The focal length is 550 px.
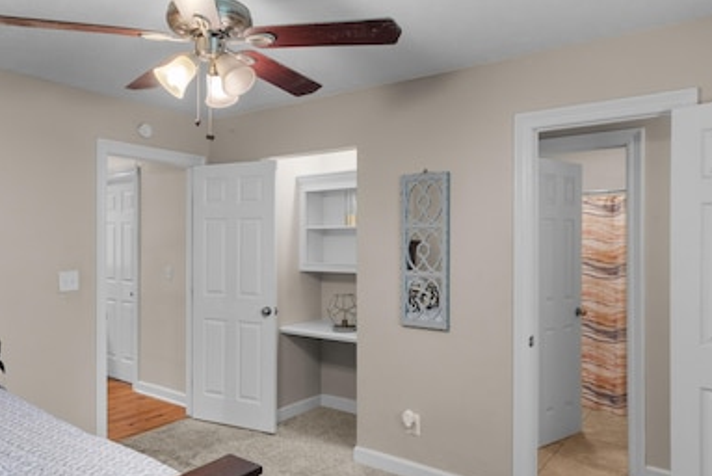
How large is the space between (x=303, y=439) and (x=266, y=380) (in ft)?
1.62

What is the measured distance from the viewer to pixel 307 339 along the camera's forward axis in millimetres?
4605

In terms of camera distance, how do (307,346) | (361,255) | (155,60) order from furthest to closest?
(307,346) > (361,255) > (155,60)

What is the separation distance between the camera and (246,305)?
158 inches

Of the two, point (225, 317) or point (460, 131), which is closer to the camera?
point (460, 131)

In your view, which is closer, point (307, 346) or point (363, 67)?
point (363, 67)

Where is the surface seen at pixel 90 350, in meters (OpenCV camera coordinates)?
(-1.73, 0.73, 3.45)

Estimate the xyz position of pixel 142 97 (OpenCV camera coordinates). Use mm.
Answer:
(-1464, -953, 3700)

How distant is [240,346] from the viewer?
4.03 meters

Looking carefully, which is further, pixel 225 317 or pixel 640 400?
pixel 225 317

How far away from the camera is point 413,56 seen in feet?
9.73

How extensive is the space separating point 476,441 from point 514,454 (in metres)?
0.21

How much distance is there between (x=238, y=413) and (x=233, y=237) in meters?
1.32

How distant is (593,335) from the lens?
15.6ft

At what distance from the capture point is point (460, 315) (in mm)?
3142

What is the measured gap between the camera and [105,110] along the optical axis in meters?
3.60

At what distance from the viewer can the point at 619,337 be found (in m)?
4.64

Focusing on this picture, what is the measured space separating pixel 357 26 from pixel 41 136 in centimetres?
246

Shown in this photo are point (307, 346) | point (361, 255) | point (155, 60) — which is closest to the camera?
point (155, 60)

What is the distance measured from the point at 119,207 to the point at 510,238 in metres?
3.89

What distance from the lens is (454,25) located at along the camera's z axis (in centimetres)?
257

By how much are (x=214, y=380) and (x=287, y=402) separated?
0.62 metres

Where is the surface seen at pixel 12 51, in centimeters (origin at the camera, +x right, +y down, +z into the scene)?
(-178, -96, 277)
